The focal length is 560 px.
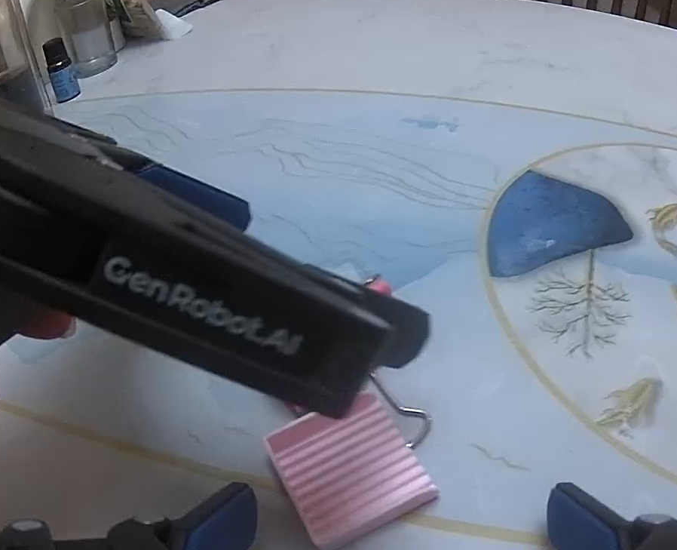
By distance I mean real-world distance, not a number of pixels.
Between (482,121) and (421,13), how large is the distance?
25.2 centimetres

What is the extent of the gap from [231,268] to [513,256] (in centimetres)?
17.9

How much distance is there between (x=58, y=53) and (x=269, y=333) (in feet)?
1.581

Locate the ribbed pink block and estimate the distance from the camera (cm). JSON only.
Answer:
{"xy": [353, 479], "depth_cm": 16.5}

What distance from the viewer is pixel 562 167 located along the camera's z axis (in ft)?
0.981

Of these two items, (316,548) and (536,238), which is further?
(536,238)

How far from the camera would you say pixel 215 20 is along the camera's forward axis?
587mm

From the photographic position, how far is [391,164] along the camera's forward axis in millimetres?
311

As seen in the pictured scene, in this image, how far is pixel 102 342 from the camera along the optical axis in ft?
0.766

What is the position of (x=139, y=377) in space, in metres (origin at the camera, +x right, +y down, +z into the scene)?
(-0.082, 0.039, 0.216)

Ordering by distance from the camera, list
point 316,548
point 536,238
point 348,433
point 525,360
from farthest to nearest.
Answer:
1. point 536,238
2. point 525,360
3. point 348,433
4. point 316,548

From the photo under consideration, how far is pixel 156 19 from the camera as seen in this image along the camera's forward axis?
54.6 centimetres

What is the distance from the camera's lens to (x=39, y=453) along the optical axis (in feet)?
0.634

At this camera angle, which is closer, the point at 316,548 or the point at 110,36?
the point at 316,548

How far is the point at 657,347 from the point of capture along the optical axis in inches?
7.82

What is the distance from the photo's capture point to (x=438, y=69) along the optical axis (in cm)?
41.3

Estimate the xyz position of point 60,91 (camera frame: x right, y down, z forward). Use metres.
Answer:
(-0.262, -0.179, 0.464)

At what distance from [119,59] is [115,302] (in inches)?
21.50
